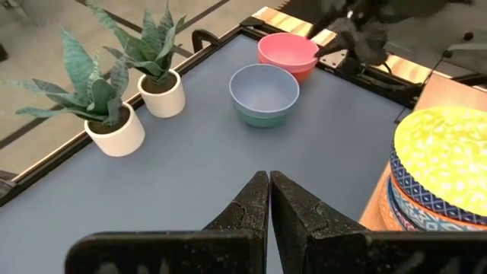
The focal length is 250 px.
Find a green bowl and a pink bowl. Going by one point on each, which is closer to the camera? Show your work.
Green bowl: pixel (262, 122), depth ≈ 52.3 cm
Pink bowl: pixel (288, 50), depth ≈ 64.5 cm
Compare the depths: 52.3 < 64.5
Closer to the camera: green bowl
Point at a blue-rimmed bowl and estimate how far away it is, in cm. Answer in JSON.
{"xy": [415, 190], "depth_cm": 21.0}
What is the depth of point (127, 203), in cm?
46.7
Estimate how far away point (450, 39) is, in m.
2.38
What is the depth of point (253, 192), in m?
0.08
